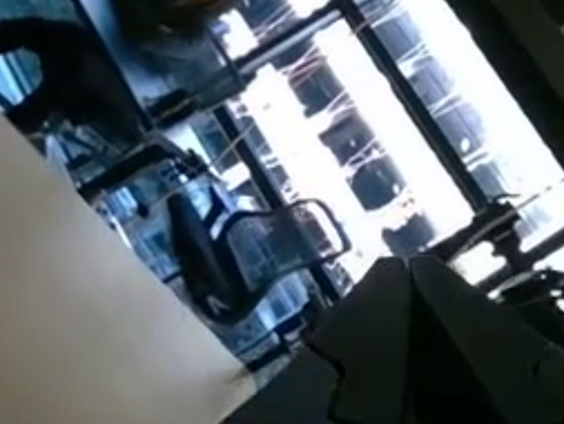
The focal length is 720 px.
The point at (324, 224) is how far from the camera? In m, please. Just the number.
3.41
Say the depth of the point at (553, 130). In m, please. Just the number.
3.44
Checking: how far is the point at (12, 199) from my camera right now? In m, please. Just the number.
0.34
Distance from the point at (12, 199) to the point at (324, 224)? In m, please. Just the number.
3.08
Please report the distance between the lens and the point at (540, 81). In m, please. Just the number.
3.48
